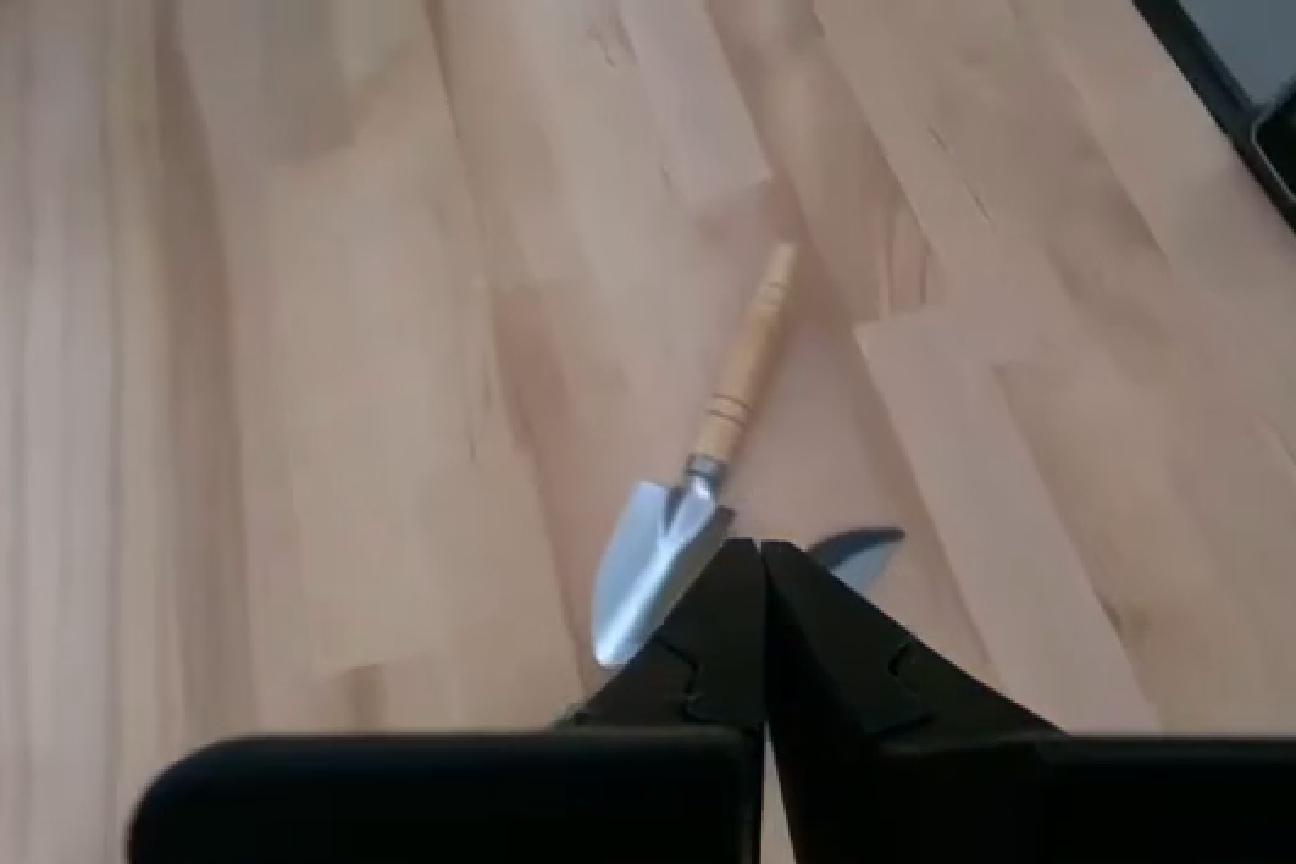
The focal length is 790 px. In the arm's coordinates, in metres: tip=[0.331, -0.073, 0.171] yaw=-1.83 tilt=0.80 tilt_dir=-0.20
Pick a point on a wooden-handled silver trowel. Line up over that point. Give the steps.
Wooden-handled silver trowel: at (674, 523)
Where the gripper would land: (755, 729)
Error right in the image ≈ -0.027 m
Error up in the image ≈ 0.070 m
Image right, in the arm's axes = (cos(yaw), sin(yaw)) = (cos(-1.83), sin(-1.83)) = (-0.256, -0.967)
Image up, in the arm's axes = (-sin(yaw), cos(yaw)) = (0.967, -0.256)
Move = error right × image right + error up × image up = -0.027 × (-0.256, -0.967) + 0.070 × (0.967, -0.256) = (0.075, 0.008) m
Goal = tip + move = (0.331, -0.073) + (0.075, 0.008) = (0.406, -0.065) m
Distance to move = √(0.075² + 0.008²) = 0.075 m
Lined up before moving (within 0.02 m)? 0.075 ≥ 0.02, so no
